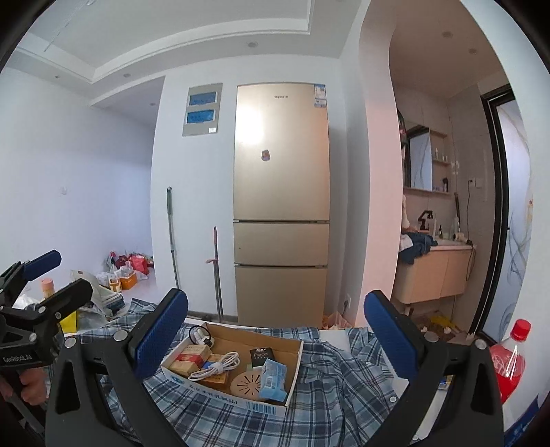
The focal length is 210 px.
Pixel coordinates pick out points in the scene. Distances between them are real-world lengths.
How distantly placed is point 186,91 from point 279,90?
3.627 feet

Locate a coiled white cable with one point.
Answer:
(217, 366)

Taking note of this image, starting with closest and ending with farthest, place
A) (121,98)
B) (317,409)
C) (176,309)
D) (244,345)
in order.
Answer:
1. (176,309)
2. (317,409)
3. (244,345)
4. (121,98)

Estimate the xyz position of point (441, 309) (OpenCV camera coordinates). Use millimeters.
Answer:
(1775, 846, 1607)

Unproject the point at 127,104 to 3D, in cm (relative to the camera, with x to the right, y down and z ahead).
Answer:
(-202.7, -173.7, 200.1)

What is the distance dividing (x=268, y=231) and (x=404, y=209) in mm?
896

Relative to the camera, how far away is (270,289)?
1181 millimetres

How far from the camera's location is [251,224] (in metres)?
1.146

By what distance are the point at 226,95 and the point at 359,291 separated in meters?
1.869

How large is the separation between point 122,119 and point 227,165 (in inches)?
95.04

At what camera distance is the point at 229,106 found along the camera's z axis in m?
1.553

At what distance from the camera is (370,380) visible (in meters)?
0.280

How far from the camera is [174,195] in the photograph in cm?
167.6

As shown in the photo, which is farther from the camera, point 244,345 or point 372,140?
point 372,140

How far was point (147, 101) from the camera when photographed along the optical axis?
6.782 feet

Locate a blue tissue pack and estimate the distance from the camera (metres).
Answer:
(273, 378), 0.279 metres

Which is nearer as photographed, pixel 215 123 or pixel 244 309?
pixel 244 309

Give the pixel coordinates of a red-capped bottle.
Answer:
(509,364)

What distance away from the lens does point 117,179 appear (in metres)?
2.502

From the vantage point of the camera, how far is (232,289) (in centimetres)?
174.6
